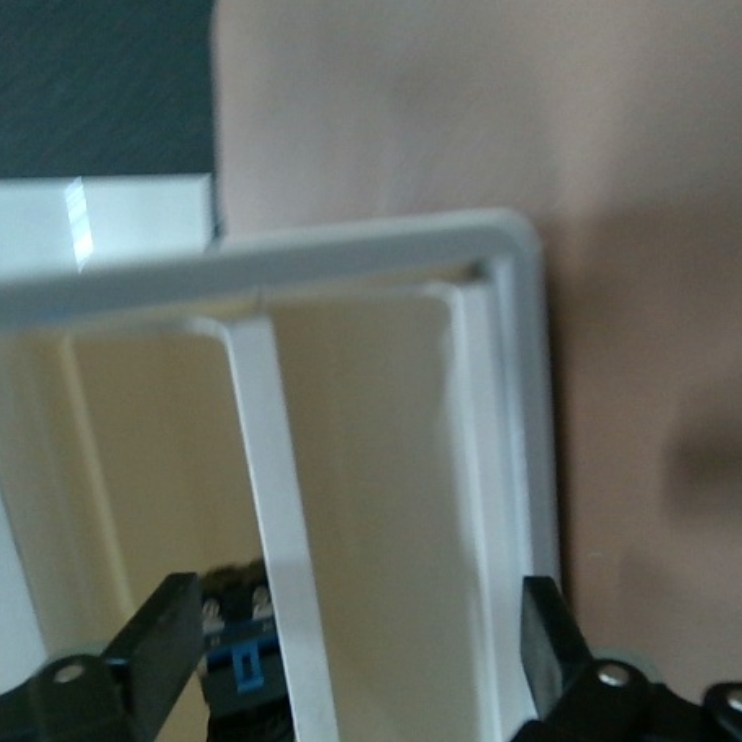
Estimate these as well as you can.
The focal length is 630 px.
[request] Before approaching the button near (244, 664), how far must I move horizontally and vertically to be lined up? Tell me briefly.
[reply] Approximately 4.0 cm to the left and 3.4 cm down.
